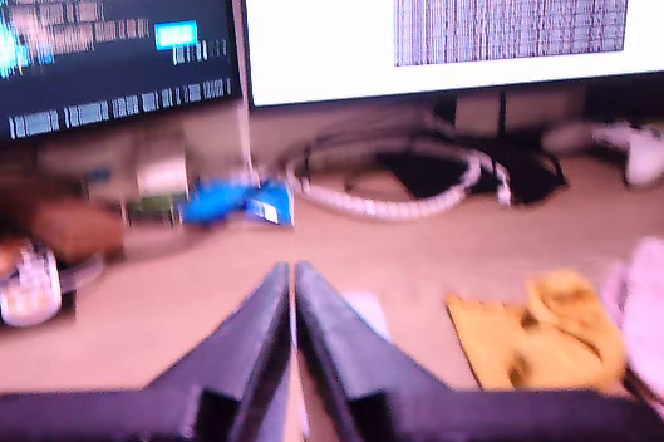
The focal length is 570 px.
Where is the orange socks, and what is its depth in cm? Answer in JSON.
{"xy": [540, 330], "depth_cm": 33.6}
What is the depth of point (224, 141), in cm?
62.6
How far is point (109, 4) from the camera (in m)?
0.50
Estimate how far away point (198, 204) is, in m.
0.49
